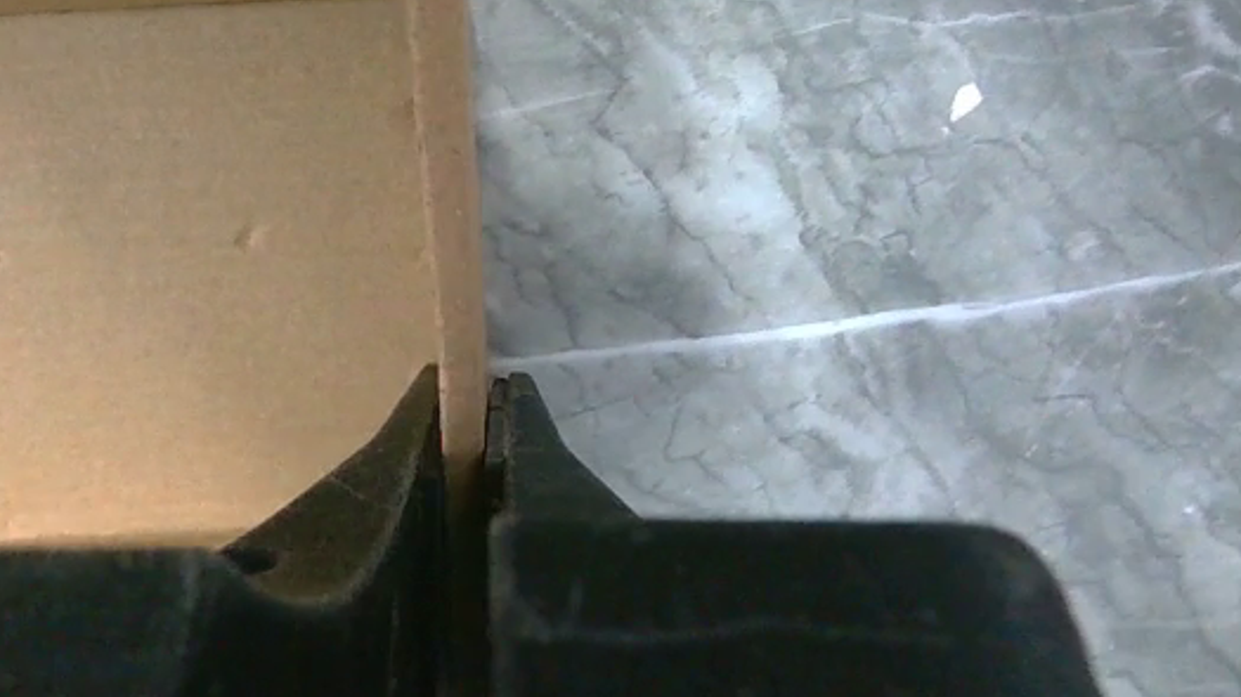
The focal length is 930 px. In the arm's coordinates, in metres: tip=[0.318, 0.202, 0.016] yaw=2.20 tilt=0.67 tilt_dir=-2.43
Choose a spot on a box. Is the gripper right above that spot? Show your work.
Box: pixel (114, 199)
Going straight down, the gripper lands at: (503, 363)
Offset right in the image ≈ -0.063 m
Offset up in the image ≈ 0.027 m
Image right, in the arm's axes = (cos(yaw), sin(yaw)) = (cos(2.20), sin(2.20)) = (-0.589, 0.808)
Image up, in the arm's axes = (-sin(yaw), cos(yaw)) = (-0.808, -0.589)
Move = offset right * image right + offset up * image up = -0.063 * (-0.589, 0.808) + 0.027 * (-0.808, -0.589) = (0.015, -0.067) m
Goal = tip + move = (0.318, 0.202) + (0.015, -0.067) = (0.333, 0.135) m
Length of the move = sqrt(0.015^2 + (-0.067)^2) = 0.069 m
Lined up (within 0.02 m)? 0.069 >= 0.02, so no
